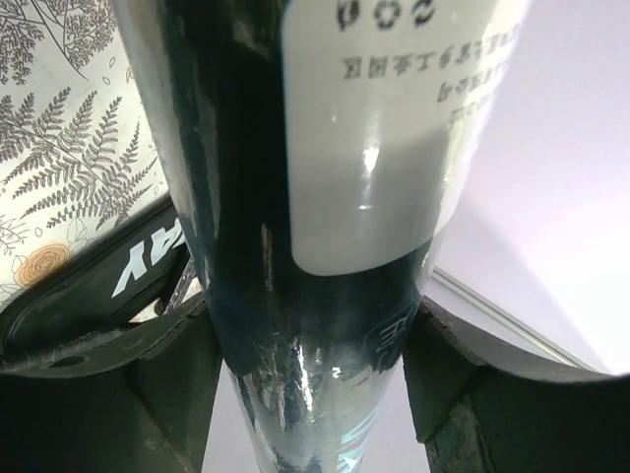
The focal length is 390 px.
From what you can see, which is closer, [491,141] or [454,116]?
[454,116]

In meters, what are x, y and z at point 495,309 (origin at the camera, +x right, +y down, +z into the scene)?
(0.474, 0.185, 1.011)

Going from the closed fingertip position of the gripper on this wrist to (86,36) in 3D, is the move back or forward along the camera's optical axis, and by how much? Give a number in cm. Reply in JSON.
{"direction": "forward", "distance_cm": 6.8}

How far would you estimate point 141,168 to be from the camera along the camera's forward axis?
0.318 meters

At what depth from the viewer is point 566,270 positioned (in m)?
0.776

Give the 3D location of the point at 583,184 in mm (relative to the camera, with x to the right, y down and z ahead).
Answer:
(438, -91, 624)

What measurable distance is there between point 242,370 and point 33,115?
207mm

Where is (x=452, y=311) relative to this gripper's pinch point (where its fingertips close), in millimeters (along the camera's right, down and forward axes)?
(368, 174, 882)

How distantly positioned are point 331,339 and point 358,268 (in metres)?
0.023

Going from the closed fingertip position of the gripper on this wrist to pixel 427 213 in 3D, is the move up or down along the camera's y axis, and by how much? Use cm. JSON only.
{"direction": "up", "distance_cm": 2.5}

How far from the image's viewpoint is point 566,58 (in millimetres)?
514

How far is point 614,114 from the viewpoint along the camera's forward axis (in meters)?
0.526

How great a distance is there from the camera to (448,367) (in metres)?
0.088

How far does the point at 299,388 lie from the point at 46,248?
26.3cm

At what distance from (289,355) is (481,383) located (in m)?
0.046

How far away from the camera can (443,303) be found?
3.410 ft

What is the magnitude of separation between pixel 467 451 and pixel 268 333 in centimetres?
5.0

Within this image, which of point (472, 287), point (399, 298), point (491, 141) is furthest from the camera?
point (472, 287)

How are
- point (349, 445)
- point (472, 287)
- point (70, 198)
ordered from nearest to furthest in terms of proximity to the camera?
point (349, 445), point (70, 198), point (472, 287)

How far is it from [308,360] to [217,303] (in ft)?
0.091

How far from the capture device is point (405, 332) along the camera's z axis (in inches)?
4.25

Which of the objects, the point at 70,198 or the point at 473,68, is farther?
the point at 70,198

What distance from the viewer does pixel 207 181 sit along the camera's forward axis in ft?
0.231

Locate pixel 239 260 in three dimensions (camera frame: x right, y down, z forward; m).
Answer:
(-0.016, 0.004, 0.080)

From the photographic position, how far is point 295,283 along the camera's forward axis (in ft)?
0.265

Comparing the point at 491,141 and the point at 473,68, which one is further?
the point at 491,141

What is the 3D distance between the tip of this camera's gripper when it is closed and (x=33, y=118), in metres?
0.196
